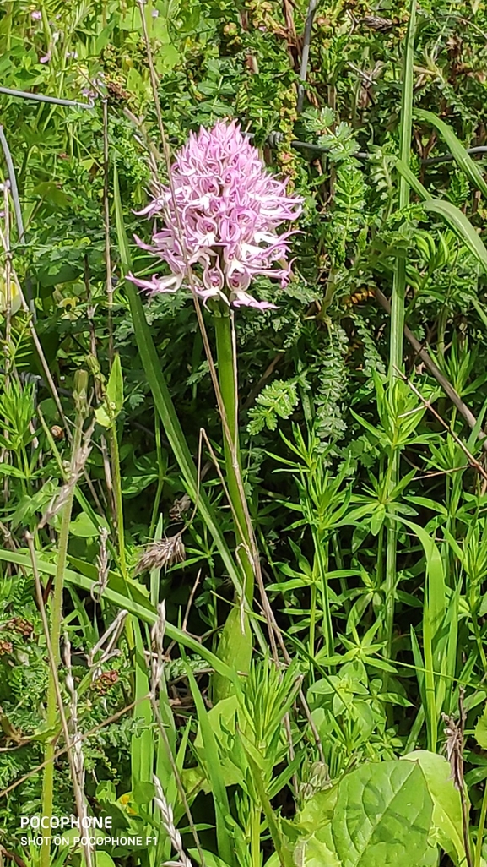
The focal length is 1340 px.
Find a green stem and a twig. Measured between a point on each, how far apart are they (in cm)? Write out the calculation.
Green stem: at (232, 452), depth ≈ 52.9 cm
Twig: at (435, 372), depth ≈ 61.0 cm
Difference in the image plane ≈ 9.8 cm
Depth difference = 61.0 − 52.9 = 8.1 cm
Distance = √(difference in the image plane² + depth difference²) = √(9.8² + 8.1²) = 12.7 cm
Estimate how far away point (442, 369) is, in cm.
61.9
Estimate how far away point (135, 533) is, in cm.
62.3
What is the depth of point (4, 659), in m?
0.529
